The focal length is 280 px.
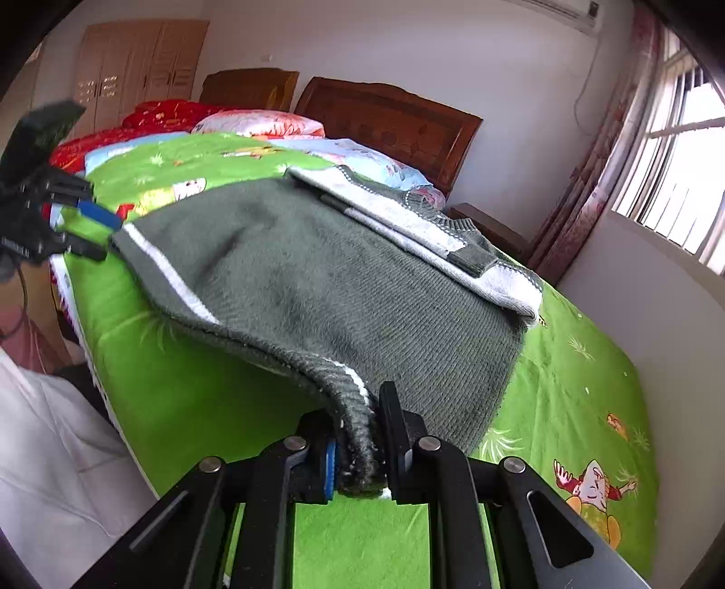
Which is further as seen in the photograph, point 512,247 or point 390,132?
point 390,132

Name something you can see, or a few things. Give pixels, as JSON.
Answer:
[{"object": "curtain", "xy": [584, 181]}]

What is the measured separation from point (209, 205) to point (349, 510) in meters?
0.305

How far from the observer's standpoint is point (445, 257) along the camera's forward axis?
1.008 ft

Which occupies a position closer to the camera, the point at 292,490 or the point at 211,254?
the point at 292,490

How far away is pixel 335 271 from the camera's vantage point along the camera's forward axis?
8.94 inches

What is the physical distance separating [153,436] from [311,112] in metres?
2.527

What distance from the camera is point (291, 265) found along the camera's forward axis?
21.1cm

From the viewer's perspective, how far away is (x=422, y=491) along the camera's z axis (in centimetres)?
6.4

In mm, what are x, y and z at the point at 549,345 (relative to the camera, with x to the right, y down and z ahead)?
(219, 33, 267)

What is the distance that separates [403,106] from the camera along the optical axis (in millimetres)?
1543

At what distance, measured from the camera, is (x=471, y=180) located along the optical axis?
1.638m

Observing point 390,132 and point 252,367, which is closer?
point 252,367

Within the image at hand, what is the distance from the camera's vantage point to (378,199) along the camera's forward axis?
0.371 m

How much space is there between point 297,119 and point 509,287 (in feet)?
5.086

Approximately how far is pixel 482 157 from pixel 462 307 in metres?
1.812

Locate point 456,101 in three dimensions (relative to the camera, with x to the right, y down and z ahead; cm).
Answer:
(66.9, -148.3, 140.7)

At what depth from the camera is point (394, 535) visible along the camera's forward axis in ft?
0.335
